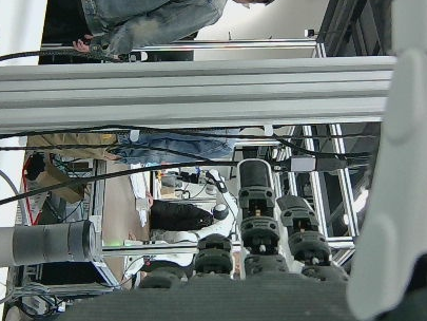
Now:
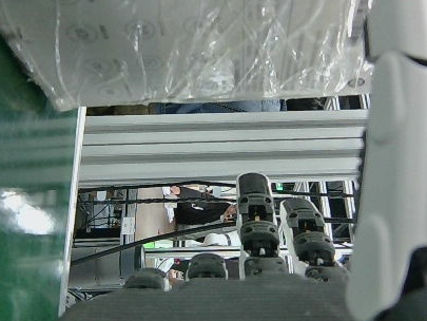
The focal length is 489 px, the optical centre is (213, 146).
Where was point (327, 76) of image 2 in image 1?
moved
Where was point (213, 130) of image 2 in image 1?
[130, 78]
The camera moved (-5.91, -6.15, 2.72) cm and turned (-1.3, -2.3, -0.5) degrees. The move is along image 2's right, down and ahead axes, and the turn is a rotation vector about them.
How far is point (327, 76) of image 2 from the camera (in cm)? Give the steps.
Same point in image 1: it moved, so can't triangulate
Estimated depth ≈ 16.2 cm
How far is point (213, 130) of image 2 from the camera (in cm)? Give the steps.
Same point in image 1: (130, 78)
Lens distortion: small
Without the rotation = (130, 78) rotated by (1.3, 2.3, 0.5) degrees = (150, 66)
Shift in y = 66 - 130 = -64 px
Pixels from centre = 66 - 146 = -80 px
Depth = (focal length * move down - pixels from centre * move ahead) / shift = (489 * (-6.15) - (-80) * 2.72) / (-64) = (-3007.35 - (-217.6)) / (-64) = -2789.75 / (-64) = 43.6 cm
